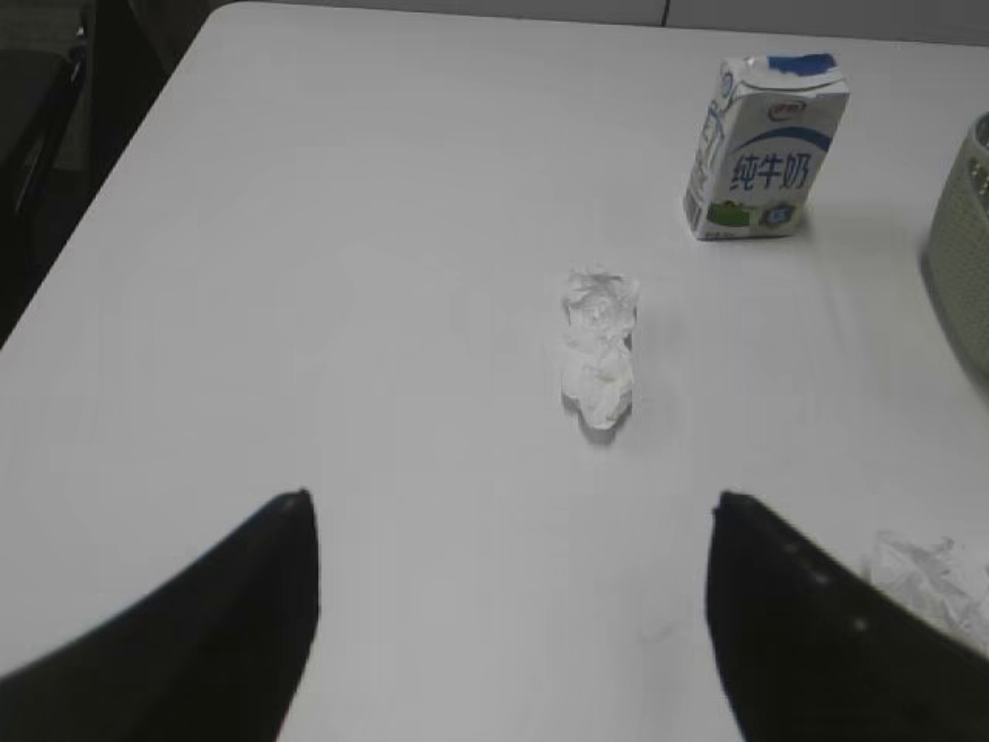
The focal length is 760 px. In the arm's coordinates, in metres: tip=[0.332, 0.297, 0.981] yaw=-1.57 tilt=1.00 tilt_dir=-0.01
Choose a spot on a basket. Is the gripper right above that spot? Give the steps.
Basket: at (965, 248)
Spot straight below the gripper: below the picture
Error right in the picture ≈ 0.254 m
Error up in the picture ≈ 0.245 m
Picture right, in the arm's axes = (cos(yaw), sin(yaw)) = (cos(-1.57), sin(-1.57)) = (0.001, -1.000)
Picture up, in the arm's axes = (-sin(yaw), cos(yaw)) = (1.000, 0.001)
Move = error right × picture right + error up × picture up = 0.254 × (0.001, -1.000) + 0.245 × (1.000, 0.001) = (0.245, -0.254) m
New position = tip + move = (0.332, 0.297) + (0.245, -0.254) = (0.577, 0.043) m
Length of the move = √(0.245² + (-0.254)²) = 0.353 m
Lined up (within 0.02 m)? 0.353 ≥ 0.02, so no
